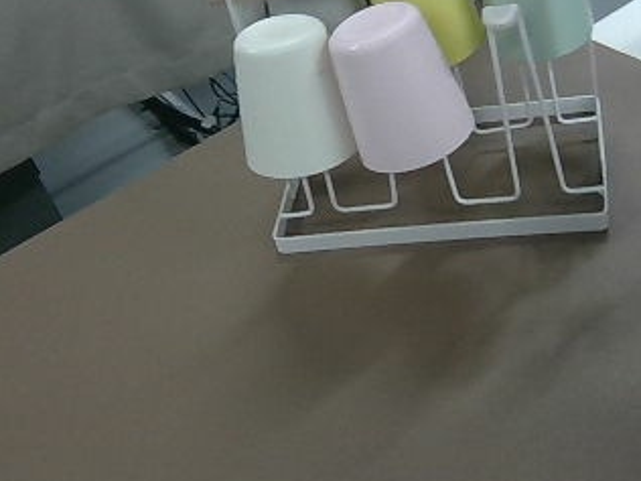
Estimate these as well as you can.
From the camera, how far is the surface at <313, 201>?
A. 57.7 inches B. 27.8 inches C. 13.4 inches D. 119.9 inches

B. 27.8 inches

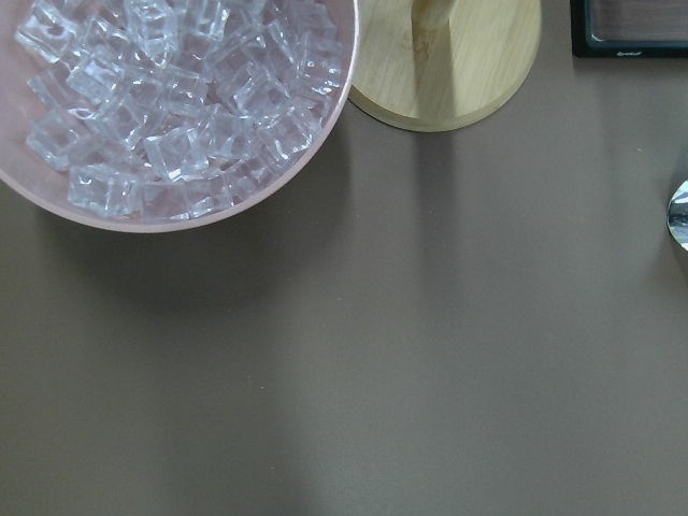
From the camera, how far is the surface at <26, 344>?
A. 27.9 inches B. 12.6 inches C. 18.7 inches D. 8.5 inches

B. 12.6 inches

